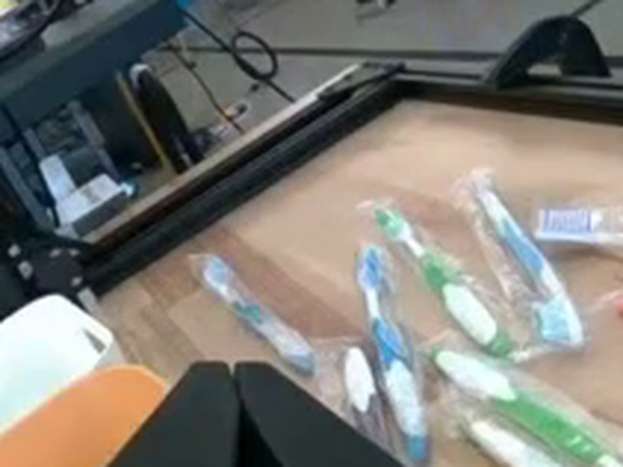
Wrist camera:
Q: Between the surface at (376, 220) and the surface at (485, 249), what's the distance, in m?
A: 0.112
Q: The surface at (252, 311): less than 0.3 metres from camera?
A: no
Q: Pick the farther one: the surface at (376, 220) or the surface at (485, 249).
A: surface at (376, 220)
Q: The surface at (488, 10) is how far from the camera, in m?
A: 3.903
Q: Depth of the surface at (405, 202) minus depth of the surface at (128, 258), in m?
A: -0.128
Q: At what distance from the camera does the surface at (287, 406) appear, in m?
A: 0.092
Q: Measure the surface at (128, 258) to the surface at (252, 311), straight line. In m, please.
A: 0.210
